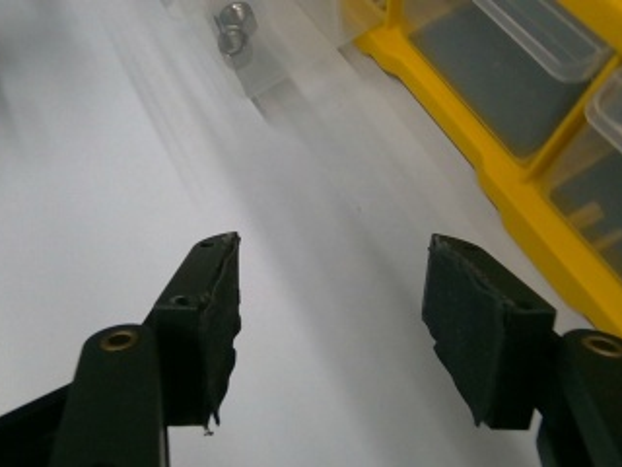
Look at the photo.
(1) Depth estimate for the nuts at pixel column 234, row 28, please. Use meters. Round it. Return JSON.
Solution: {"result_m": 0.25}
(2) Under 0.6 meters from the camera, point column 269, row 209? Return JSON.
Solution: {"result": true}
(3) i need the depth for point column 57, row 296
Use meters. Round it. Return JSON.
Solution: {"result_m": 0.24}
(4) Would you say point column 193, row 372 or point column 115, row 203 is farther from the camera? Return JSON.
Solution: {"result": "point column 115, row 203"}
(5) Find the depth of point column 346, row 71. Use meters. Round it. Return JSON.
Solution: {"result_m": 0.27}
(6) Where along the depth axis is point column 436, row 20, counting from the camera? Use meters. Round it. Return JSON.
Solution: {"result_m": 0.23}
